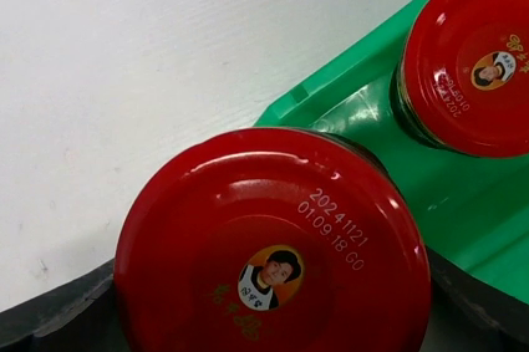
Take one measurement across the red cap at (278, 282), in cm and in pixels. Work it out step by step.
Physical span ≈ 6.5 cm
Edge pixels: (123, 321), (424, 246)
Span in pixels = √((424 − 123)² + (321 − 246)²) = 310 px
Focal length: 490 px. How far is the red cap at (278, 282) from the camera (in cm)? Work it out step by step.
Depth = focal length × physical span ÷ span in pixels = 490 × 6.5 ÷ 310 = 10.3 cm
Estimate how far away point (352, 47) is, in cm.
22.9
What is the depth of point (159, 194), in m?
0.10
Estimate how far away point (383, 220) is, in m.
0.10
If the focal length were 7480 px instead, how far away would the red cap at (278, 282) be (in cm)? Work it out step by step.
Depth = focal length × physical span ÷ span in pixels = 7480 × 6.5 ÷ 310 = 156.8 cm
